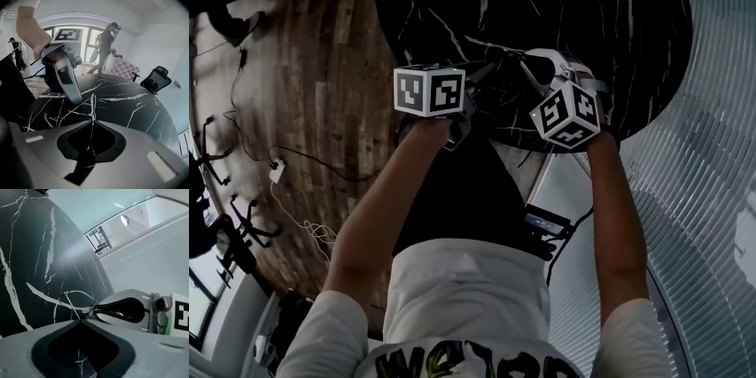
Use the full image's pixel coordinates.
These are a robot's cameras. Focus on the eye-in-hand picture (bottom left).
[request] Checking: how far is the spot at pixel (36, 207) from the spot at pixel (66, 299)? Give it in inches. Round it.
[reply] roughly 11 in
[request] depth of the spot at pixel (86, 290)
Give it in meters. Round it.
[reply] roughly 0.24 m
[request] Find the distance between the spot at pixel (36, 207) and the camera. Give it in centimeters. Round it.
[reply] roughly 15 cm
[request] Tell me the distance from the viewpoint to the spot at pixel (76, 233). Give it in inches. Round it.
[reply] roughly 16 in
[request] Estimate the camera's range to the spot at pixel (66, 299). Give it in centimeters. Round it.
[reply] roughly 15 cm
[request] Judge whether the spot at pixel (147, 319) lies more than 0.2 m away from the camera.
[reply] no
